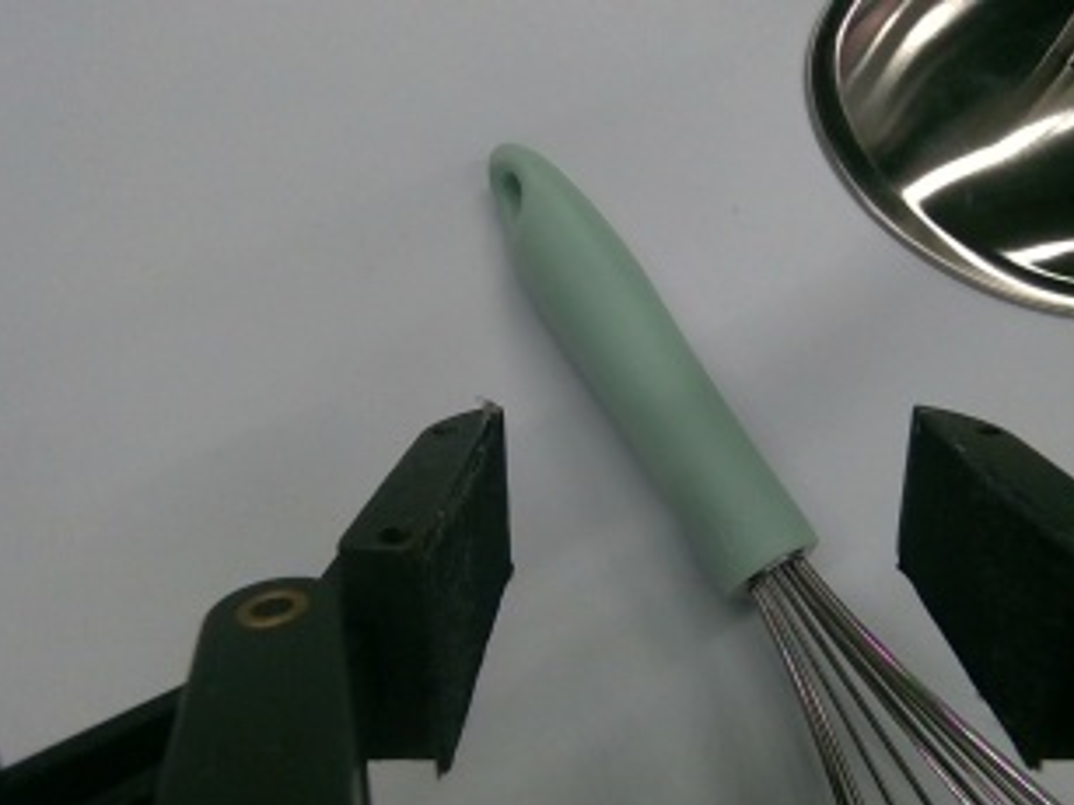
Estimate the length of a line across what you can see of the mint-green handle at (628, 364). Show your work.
Physical span: about 2.2 cm
Edges: (593, 388), (677, 332)
Span in the image = sqrt((677 - 593)^2 + (388 - 332)^2) = 101 px
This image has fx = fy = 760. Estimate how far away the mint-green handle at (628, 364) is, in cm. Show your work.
Depth = focal length * physical span / span in the image = 760 * 2.2 / 101 = 16.6 cm
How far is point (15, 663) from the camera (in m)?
0.153
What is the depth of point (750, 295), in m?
0.196
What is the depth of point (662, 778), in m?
0.150
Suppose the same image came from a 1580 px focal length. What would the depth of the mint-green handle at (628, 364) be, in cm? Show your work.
Depth = focal length * physical span / span in the image = 1580 * 2.2 / 101 = 34.4 cm
